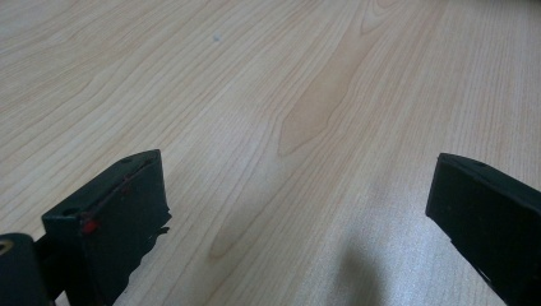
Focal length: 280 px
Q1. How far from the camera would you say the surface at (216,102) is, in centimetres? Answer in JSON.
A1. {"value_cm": 16.4}

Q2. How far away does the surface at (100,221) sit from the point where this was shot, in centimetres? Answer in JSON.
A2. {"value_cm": 6.1}

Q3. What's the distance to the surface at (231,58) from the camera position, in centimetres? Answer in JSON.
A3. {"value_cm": 18.8}

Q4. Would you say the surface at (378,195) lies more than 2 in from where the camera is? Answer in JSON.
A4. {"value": true}

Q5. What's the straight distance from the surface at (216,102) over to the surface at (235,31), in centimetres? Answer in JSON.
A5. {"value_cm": 7.5}

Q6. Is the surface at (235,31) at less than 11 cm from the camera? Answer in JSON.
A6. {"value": false}

